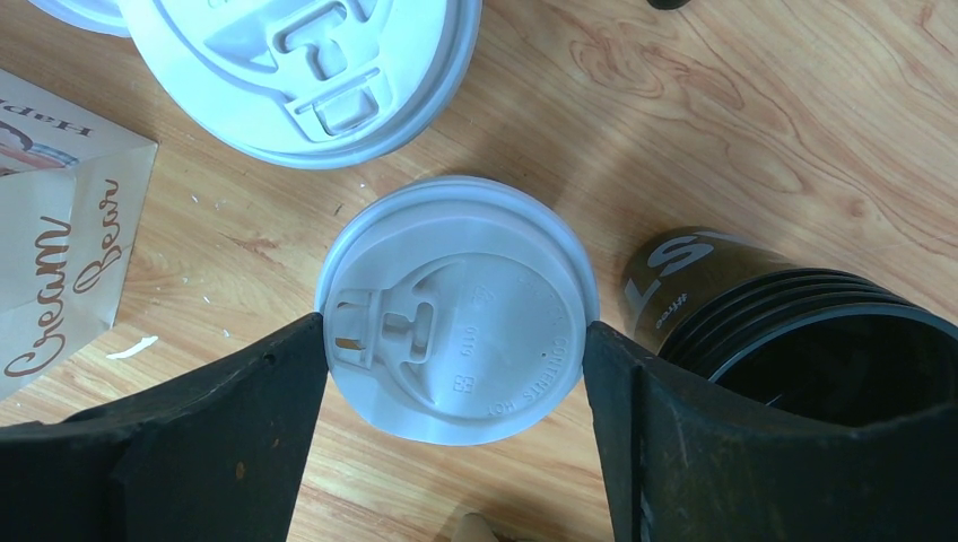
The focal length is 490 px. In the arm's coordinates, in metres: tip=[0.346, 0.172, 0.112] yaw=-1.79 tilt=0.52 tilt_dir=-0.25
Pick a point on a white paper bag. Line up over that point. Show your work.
White paper bag: pixel (75, 160)
Where the gripper would land: (454, 326)
Error right in the picture ≈ -0.140 m
Error up in the picture ≈ 0.047 m
Picture right, in the arm's axes = (cos(yaw), sin(yaw)) = (cos(-1.79), sin(-1.79)) = (-0.217, -0.976)
Picture up, in the arm's axes = (-sin(yaw), cos(yaw)) = (0.976, -0.217)
Move = error right · picture right + error up · picture up = -0.140 · (-0.217, -0.976) + 0.047 · (0.976, -0.217) = (0.076, 0.126) m
New position = tip + move = (0.346, 0.172) + (0.076, 0.126) = (0.422, 0.298) m
Length of the move = √(0.076² + 0.126²) = 0.147 m
Lined up already (within 0.02 m)? 0.147 ≥ 0.02, so no
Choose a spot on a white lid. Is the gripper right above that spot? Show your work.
White lid: pixel (456, 294)
Where the gripper would land: (454, 326)
Error right in the picture ≈ 0.002 m
Error up in the picture ≈ 0.014 m
Picture right, in the arm's axes = (cos(yaw), sin(yaw)) = (cos(-1.79), sin(-1.79)) = (-0.217, -0.976)
Picture up, in the arm's axes = (-sin(yaw), cos(yaw)) = (0.976, -0.217)
Move = error right · picture right + error up · picture up = 0.002 · (-0.217, -0.976) + 0.014 · (0.976, -0.217) = (0.013, -0.005) m
New position = tip + move = (0.346, 0.172) + (0.013, -0.005) = (0.359, 0.167) m
Length of the move = √(0.013² + (-0.005)²) = 0.014 m
Lined up (within 0.02 m)? 0.014 < 0.02, so yes
